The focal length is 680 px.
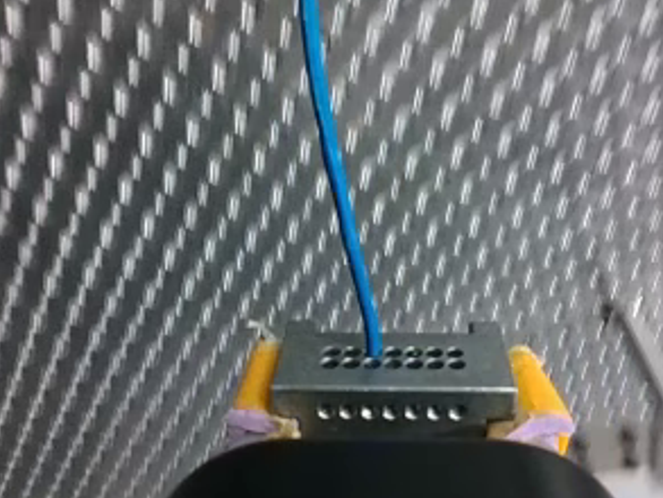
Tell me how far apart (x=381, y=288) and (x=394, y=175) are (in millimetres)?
66

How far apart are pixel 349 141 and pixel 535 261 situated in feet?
0.363

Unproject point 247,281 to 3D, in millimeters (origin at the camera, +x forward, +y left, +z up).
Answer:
(332, 40, -16)

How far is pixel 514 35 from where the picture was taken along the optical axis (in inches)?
9.88

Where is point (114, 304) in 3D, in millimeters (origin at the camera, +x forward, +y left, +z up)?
(343, 106, -27)

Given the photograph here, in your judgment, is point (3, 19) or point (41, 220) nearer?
point (3, 19)

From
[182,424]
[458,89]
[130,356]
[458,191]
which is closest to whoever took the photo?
[458,89]

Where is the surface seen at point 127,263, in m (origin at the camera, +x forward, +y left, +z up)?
(0.326, 0.094, -0.007)

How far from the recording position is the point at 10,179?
0.976ft

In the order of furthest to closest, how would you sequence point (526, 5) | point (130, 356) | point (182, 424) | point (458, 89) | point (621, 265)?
point (182, 424), point (130, 356), point (621, 265), point (458, 89), point (526, 5)

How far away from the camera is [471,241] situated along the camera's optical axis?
1.029 feet

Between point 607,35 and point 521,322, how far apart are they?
0.153 meters

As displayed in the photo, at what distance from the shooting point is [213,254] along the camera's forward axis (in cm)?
32.2

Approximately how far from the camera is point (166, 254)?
1.057ft

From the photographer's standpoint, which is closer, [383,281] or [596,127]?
[596,127]

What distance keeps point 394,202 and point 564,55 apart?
0.092 metres

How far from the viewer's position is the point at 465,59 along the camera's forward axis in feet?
0.847

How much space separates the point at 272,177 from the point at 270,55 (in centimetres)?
5.4

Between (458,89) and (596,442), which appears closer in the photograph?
(458,89)

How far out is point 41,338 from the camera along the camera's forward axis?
0.359m

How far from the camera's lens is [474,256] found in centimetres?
32.0

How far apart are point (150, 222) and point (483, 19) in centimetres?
16.6

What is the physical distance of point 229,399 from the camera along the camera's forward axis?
39.0 cm
